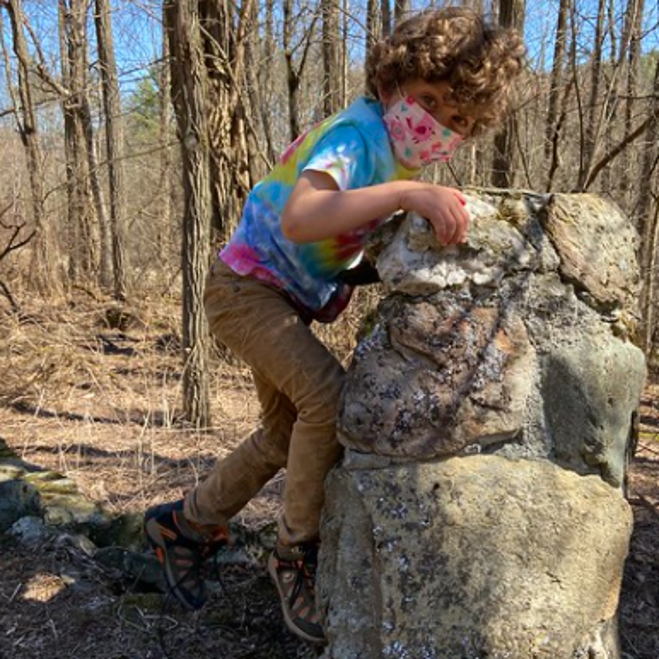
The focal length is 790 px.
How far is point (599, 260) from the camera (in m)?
2.062
